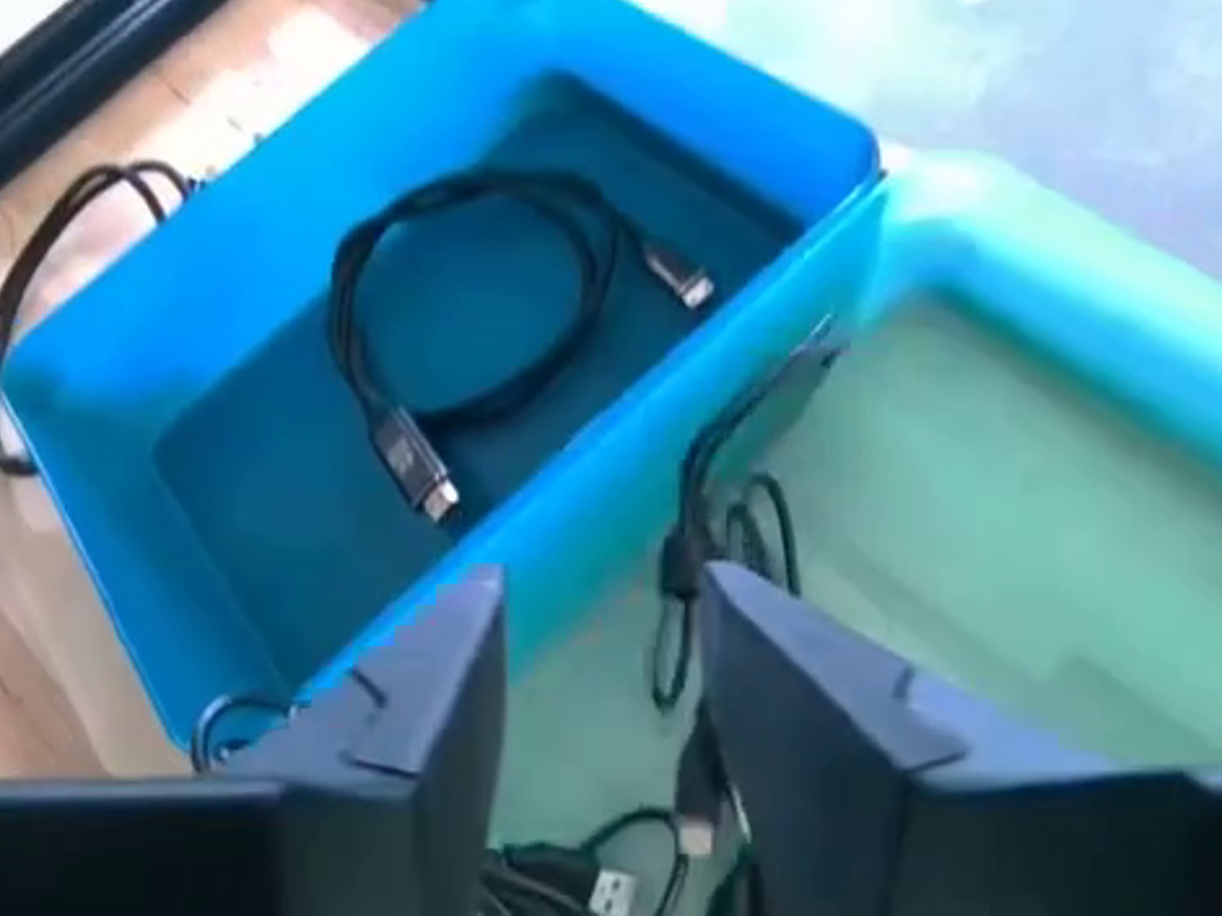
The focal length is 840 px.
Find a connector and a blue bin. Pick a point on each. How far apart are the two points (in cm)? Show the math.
Connector: at (406, 450), depth ≈ 29.1 cm
Blue bin: at (263, 554), depth ≈ 31.7 cm
Gap across the image ≈ 7.0 cm
Depth gap = 31.7 - 29.1 = 2.6 cm
Distance = √(gap across the image² + depth gap²) = √(7.0² + 2.6²) = 7.5 cm
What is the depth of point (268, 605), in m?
0.307
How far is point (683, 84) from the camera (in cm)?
30.0
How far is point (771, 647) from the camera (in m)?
0.081
